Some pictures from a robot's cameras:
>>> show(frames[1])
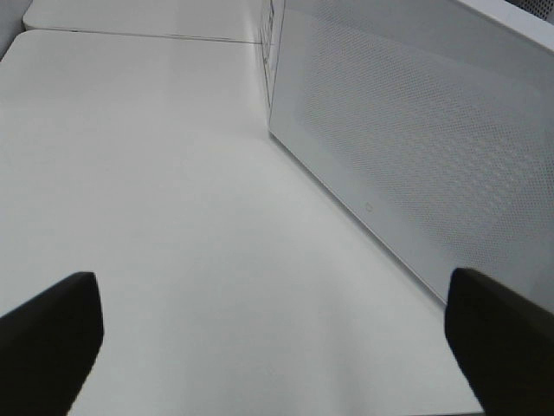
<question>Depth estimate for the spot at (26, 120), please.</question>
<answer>52 cm</answer>
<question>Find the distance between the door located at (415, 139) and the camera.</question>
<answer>35 cm</answer>
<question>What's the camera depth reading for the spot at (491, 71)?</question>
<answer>28 cm</answer>
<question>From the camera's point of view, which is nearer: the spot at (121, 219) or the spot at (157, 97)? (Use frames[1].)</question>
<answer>The spot at (121, 219)</answer>
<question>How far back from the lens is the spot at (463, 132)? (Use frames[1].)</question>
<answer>31 cm</answer>
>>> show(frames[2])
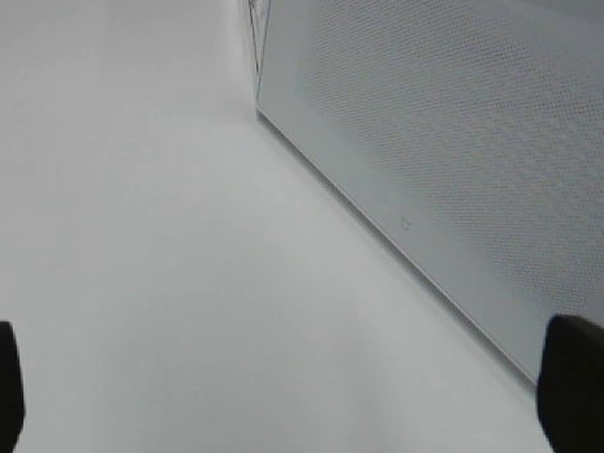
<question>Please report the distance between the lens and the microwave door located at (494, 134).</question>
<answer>35 cm</answer>
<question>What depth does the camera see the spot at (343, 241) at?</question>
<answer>47 cm</answer>
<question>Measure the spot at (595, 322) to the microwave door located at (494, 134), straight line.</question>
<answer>11 cm</answer>
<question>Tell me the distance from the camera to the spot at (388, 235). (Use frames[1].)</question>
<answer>43 cm</answer>
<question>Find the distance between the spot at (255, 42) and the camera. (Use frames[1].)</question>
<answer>69 cm</answer>
